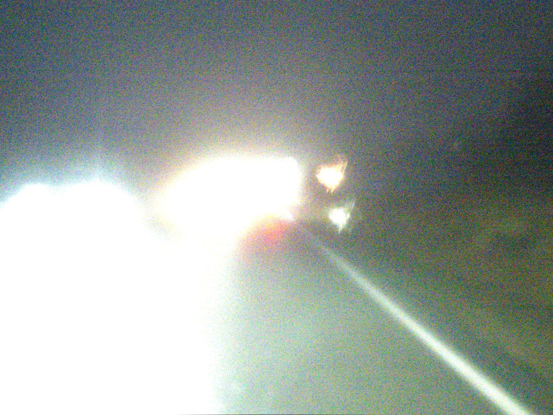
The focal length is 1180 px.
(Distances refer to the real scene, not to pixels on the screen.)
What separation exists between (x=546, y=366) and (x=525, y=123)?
76.4 feet

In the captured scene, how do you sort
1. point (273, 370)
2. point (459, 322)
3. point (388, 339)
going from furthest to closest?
1. point (459, 322)
2. point (388, 339)
3. point (273, 370)

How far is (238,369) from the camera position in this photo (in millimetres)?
10102

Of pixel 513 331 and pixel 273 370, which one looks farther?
pixel 513 331

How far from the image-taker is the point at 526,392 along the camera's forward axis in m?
8.69

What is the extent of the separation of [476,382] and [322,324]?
3792mm

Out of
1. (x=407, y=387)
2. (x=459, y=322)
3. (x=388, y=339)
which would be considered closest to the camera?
(x=407, y=387)

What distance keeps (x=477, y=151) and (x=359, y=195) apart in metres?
6.99

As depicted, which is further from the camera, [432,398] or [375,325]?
[375,325]

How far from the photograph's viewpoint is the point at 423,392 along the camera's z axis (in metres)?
9.03

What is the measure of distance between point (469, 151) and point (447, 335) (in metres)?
26.3

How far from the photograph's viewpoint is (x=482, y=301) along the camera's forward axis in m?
17.9

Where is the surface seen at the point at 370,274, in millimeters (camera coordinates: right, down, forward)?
(1682, 1194, 21143)

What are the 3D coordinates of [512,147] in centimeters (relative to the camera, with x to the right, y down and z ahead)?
(686, -174, 3452)

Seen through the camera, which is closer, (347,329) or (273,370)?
(273,370)

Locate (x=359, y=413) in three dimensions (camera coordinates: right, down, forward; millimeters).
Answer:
(580, 1420, 8252)

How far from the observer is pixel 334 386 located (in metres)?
9.29

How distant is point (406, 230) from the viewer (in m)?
41.3

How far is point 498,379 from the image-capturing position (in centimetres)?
973

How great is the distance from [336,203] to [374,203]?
1.41 metres

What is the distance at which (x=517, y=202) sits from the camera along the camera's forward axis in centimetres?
3376

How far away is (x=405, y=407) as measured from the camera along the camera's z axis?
27.4ft

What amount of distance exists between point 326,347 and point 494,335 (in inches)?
122
